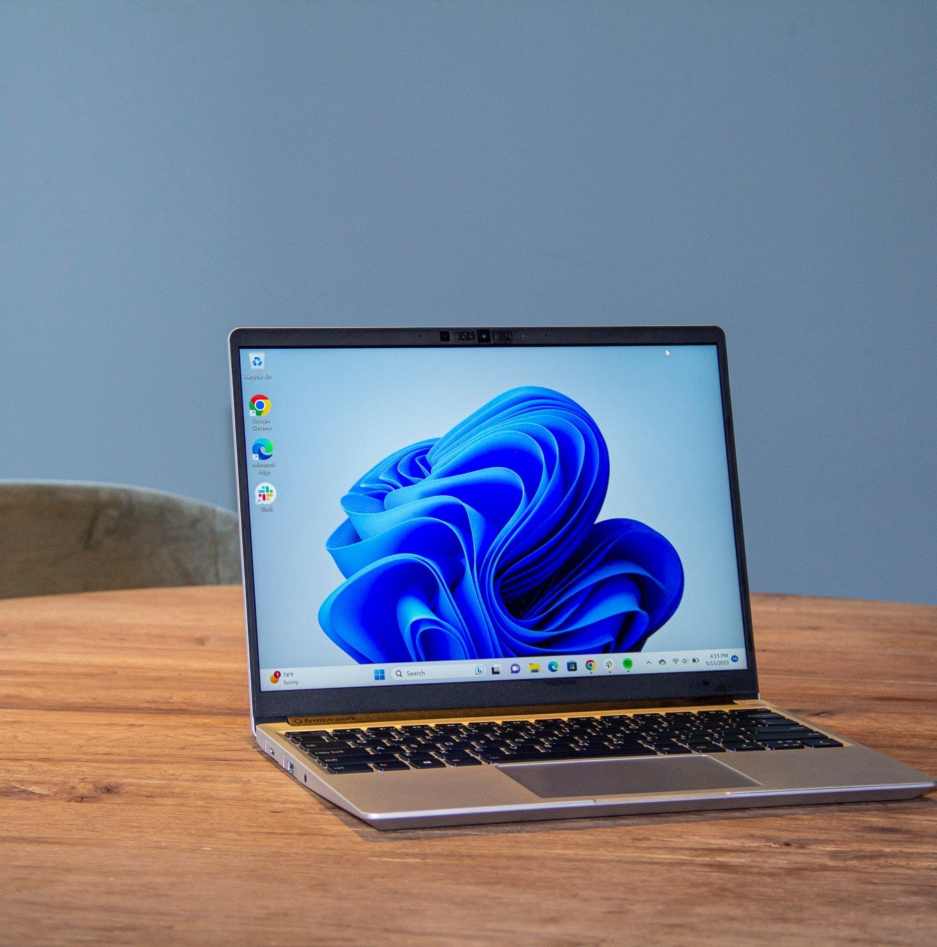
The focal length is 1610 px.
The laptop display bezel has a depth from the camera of 35 inches.
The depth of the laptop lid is 35 inches.
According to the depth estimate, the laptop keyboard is 32 inches from the camera.
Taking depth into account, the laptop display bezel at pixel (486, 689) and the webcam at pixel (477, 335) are 8 inches apart.
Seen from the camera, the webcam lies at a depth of 37 inches.
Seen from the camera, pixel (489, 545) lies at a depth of 35 inches.
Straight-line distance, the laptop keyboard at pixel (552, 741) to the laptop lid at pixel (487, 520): 6 inches.
